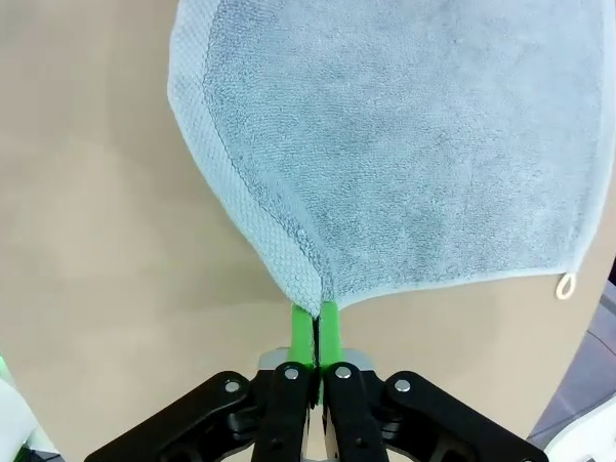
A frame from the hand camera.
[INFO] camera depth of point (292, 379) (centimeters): 10.2
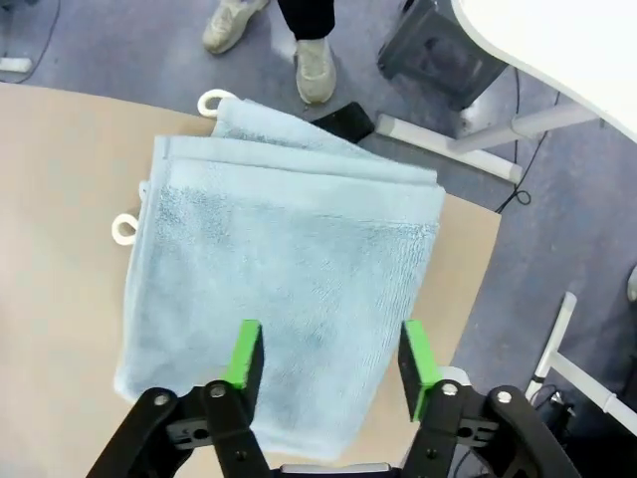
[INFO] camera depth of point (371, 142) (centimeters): 109.1
